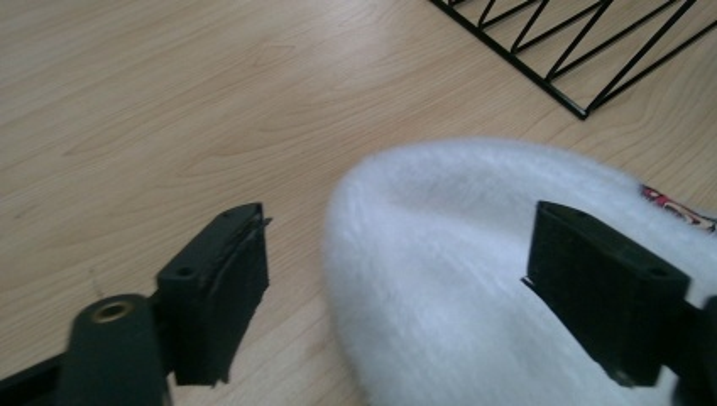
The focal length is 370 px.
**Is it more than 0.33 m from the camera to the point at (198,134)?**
no

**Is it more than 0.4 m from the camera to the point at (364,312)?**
no

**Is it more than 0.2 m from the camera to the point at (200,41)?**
yes

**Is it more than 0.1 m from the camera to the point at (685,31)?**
yes

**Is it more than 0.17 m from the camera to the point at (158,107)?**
yes

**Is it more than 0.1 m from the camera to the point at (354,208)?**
yes

